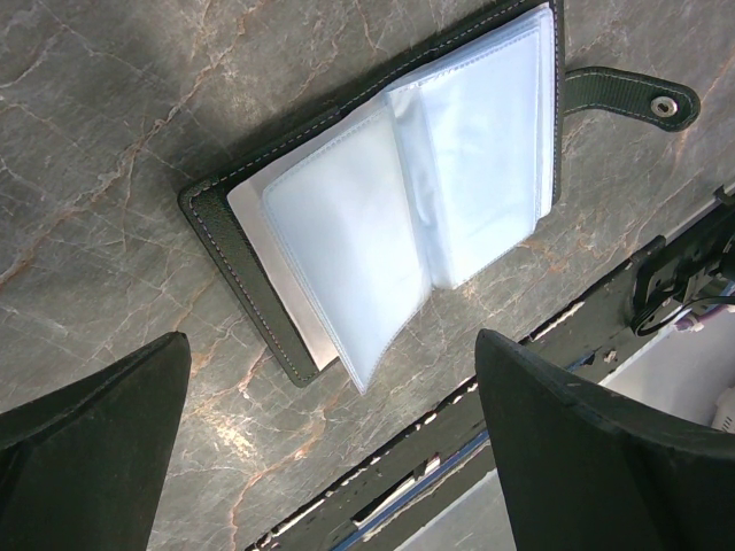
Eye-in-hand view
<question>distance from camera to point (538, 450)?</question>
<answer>104 mm</answer>
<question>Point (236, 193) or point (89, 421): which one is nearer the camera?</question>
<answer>point (89, 421)</answer>
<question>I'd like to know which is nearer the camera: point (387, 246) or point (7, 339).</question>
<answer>point (7, 339)</answer>
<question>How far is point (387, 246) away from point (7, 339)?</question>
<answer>130 mm</answer>
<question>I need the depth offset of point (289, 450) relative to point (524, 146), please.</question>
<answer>38 mm</answer>
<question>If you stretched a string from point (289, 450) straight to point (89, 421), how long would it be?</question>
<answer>172 mm</answer>
